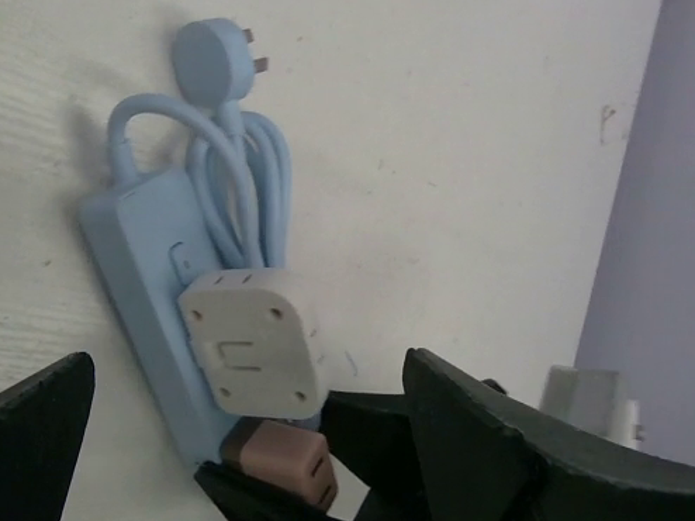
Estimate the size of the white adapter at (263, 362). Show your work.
Real size ~ 6.6 cm
Edges: (236, 269), (279, 417)
Apparent size = sqrt((279 - 236)**2 + (417 - 269)**2) = 154 px
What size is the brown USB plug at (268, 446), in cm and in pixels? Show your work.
Real size ~ 5.2 cm
Edges: (232, 430), (335, 478)
Apparent size = sqrt((335 - 232)**2 + (478 - 430)**2) = 114 px
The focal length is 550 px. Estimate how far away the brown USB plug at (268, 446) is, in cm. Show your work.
Depth = focal length * real size / apparent size = 550 * 5.2 / 114 = 25.1 cm
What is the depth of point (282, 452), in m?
0.239
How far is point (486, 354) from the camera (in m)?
0.504
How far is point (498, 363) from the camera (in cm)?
52.4
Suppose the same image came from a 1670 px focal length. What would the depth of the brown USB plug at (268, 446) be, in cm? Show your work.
Depth = focal length * real size / apparent size = 1670 * 5.2 / 114 = 76.2 cm
